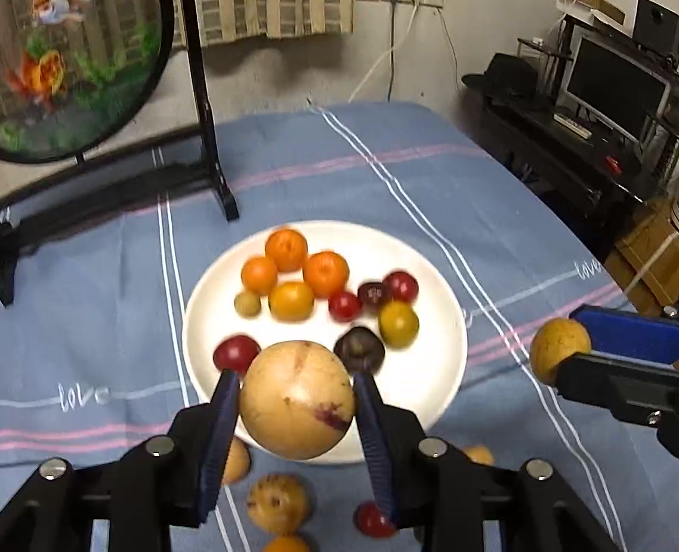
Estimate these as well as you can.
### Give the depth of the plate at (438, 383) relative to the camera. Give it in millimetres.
about 300 mm

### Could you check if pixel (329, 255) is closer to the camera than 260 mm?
nope

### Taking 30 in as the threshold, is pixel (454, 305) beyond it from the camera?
nope

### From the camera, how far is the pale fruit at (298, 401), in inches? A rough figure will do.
about 4 in

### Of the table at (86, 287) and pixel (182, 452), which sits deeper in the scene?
the table at (86, 287)

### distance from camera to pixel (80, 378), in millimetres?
about 280 mm

